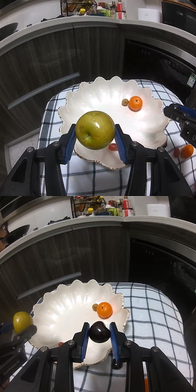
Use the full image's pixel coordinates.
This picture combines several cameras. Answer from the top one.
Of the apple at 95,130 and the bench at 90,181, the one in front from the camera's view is the apple.
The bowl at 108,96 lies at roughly 32.3 centimeters from the camera.
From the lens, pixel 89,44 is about 54.2 centimeters away.
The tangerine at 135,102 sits 26.8 centimeters from the camera.
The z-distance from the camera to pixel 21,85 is 41.6 centimeters.
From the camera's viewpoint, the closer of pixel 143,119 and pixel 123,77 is pixel 143,119.
